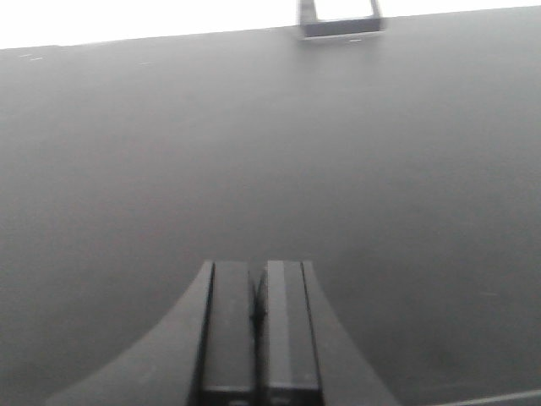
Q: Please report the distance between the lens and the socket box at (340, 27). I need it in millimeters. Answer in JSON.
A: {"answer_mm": 732}
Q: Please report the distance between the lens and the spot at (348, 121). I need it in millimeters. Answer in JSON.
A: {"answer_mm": 469}
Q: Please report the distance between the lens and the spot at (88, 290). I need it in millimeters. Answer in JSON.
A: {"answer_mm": 294}
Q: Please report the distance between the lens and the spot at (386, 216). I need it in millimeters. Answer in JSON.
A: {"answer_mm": 336}
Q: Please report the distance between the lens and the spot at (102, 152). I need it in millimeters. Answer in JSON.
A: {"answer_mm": 462}
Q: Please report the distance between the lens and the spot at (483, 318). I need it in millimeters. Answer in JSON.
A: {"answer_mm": 255}
